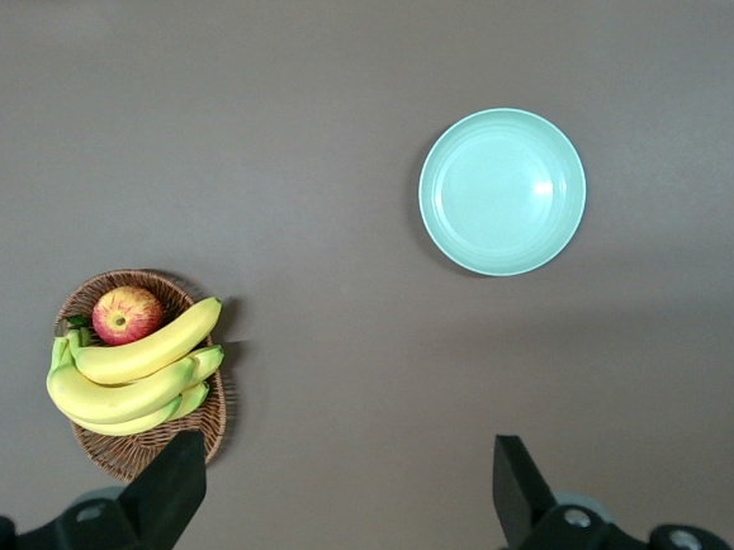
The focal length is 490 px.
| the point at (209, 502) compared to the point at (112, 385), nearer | The point at (112, 385). |
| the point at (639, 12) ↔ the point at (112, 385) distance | 764 millimeters. |
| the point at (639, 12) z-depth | 579 millimeters. |
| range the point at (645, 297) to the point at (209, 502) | 626 millimeters. |
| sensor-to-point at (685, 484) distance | 613 millimeters. |
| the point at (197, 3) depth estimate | 609 millimeters. |
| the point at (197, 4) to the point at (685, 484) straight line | 865 millimeters. |
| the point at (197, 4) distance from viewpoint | 609 millimeters. |
